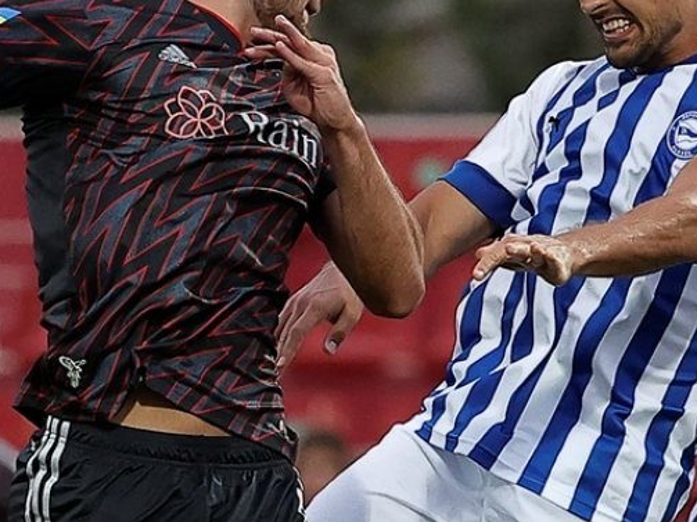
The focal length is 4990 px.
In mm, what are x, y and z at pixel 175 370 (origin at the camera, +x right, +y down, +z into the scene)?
(-340, 215, 9800)

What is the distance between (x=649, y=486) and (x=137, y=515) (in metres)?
1.58

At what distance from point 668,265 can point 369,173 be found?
0.63 meters

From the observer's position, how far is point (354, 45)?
46.1m

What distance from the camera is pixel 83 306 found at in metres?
9.82

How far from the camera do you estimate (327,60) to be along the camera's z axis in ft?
31.9

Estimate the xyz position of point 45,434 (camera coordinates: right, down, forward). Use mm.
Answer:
(-605, 345, 9962)

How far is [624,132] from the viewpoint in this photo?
36.2ft

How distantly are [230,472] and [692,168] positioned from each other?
1205 mm

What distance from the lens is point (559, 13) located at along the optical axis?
142ft

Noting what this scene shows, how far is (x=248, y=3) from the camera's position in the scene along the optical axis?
34.0 ft

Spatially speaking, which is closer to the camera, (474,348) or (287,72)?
(287,72)

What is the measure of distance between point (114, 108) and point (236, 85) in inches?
11.5

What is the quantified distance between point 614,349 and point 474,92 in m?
36.7

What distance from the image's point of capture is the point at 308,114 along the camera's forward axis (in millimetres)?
9656

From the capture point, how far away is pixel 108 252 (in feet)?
31.9

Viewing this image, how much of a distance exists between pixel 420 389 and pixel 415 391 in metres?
0.03

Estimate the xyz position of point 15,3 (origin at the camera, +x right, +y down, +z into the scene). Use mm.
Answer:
(-660, -512, 9904)

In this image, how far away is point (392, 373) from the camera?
80.3ft
